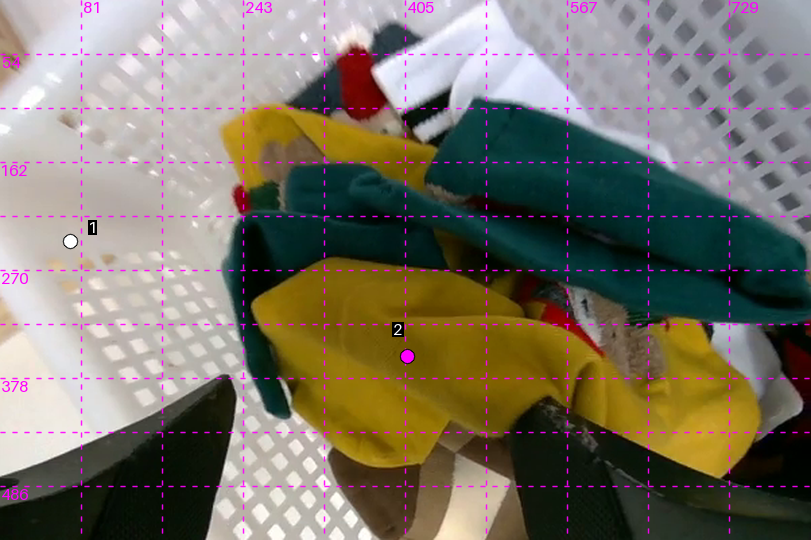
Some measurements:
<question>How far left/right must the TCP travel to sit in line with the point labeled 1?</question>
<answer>120mm to the left</answer>
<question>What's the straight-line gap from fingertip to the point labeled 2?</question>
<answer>25mm</answer>
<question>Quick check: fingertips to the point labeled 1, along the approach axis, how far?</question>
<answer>77mm</answer>
